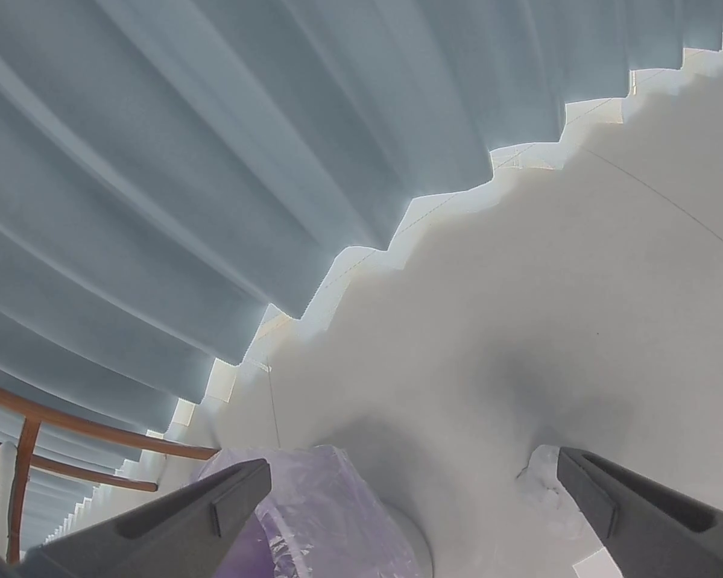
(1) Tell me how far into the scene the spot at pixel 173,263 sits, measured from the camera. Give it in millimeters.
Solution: 564 mm.
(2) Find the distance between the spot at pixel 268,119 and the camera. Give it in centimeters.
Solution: 41.9 cm.
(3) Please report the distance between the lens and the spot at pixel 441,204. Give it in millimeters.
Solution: 629 mm.
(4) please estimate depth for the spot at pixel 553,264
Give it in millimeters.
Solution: 416 mm.
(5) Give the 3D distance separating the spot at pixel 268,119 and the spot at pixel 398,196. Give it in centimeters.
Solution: 28.2 cm.
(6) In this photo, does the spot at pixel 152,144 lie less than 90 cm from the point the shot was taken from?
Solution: Yep.
